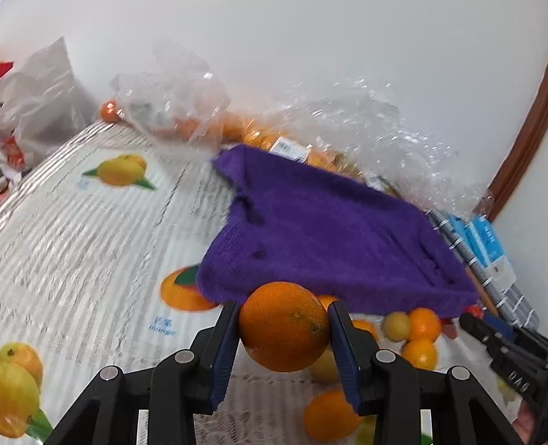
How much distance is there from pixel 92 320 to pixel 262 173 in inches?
9.93

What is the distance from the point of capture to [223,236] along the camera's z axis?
16.6 centimetres

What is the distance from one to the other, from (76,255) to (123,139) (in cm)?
20.9

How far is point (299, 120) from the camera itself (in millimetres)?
448

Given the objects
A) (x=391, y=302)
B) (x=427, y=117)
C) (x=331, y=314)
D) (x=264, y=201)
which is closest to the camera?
(x=331, y=314)

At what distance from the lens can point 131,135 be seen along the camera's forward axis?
31.4cm

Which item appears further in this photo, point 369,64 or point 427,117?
point 427,117

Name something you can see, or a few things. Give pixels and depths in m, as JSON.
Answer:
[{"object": "fruit-printed plastic tablecloth", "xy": [77, 219], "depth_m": 0.177}]

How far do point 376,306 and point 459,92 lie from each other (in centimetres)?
57.1

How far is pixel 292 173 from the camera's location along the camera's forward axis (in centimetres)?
34.4

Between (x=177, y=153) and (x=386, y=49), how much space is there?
0.438m

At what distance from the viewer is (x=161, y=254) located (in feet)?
0.617

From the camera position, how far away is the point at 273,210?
287 mm

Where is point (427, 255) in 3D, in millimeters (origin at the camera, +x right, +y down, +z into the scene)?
(236, 48, 348)

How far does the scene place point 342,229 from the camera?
309mm

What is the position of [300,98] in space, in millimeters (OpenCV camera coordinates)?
(47, -235, 449)

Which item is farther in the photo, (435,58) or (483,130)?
(483,130)

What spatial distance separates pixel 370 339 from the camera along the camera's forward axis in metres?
0.082
